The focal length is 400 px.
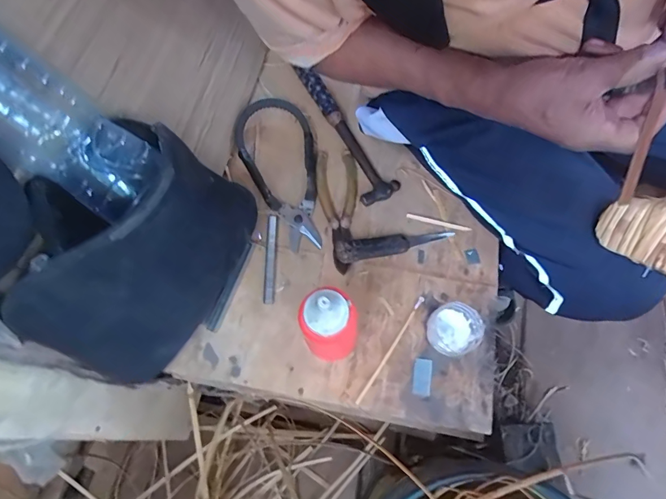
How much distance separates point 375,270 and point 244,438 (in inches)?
17.28

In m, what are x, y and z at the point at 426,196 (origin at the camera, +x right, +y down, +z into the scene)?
(0.124, -0.071, 0.532)

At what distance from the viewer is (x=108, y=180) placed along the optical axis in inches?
12.56

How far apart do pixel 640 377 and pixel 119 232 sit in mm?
890

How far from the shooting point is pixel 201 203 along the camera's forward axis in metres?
0.36

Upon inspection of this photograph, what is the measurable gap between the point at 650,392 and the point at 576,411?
150mm

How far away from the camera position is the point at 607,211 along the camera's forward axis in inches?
15.07

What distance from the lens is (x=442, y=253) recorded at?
50.4 cm

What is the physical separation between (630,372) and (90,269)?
885 mm

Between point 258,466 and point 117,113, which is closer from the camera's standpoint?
point 117,113

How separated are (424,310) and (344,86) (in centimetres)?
34.3

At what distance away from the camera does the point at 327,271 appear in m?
0.49

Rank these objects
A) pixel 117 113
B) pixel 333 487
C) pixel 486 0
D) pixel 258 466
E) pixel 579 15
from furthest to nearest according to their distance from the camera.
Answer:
pixel 258 466, pixel 333 487, pixel 117 113, pixel 579 15, pixel 486 0

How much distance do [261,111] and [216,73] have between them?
7.9 cm

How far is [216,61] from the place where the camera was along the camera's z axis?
509 millimetres

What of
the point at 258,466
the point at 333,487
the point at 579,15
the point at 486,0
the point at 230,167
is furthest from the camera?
the point at 258,466

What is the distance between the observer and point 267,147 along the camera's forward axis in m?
0.56

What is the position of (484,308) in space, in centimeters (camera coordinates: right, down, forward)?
(18.3, 7.1, 48.6)

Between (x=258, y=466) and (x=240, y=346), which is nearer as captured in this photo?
(x=240, y=346)

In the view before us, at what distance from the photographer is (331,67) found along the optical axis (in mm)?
392

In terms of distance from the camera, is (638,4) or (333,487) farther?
(333,487)

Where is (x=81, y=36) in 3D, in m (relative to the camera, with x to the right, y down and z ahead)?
(-0.224, -0.189, 0.358)

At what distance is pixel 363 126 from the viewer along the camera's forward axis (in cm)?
50.1
